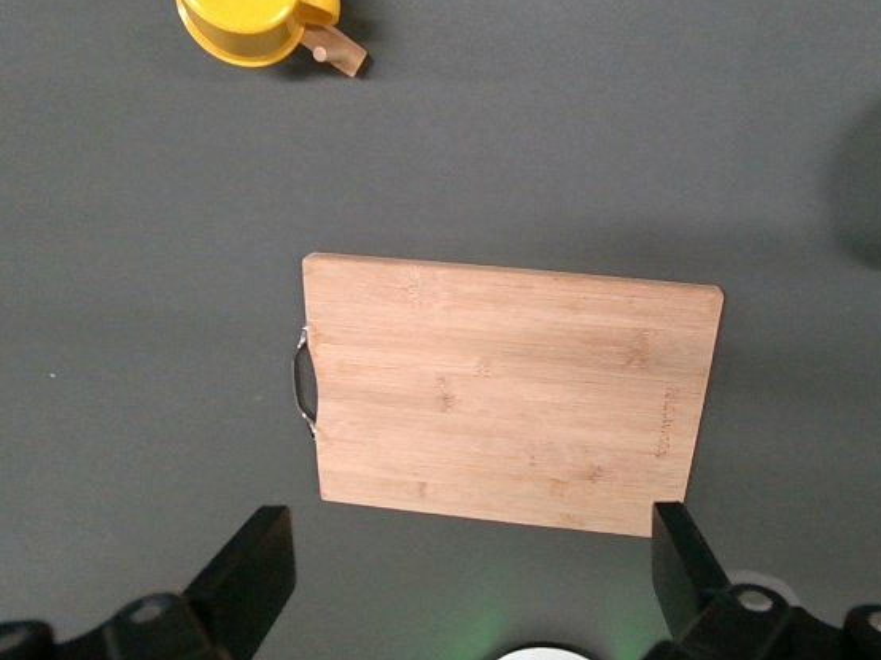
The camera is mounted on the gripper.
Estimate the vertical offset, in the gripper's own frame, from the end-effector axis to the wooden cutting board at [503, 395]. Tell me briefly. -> The gripper should go 1.5 inches down.
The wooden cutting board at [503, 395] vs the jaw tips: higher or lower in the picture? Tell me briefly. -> The wooden cutting board at [503, 395] is higher in the picture.
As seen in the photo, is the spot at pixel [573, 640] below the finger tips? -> Yes.
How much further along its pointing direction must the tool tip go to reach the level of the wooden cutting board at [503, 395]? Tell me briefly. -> Approx. 13.7 inches.
